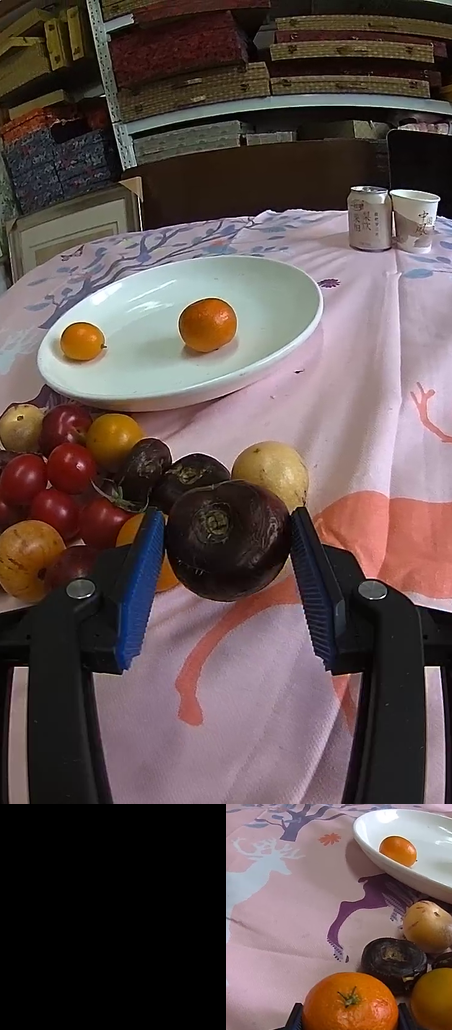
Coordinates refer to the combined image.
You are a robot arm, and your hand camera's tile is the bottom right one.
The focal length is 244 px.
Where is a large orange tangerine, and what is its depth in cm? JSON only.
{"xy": [351, 1018], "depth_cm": 9.6}
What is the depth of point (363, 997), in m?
0.101
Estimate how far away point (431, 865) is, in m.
0.272
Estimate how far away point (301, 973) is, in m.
0.159
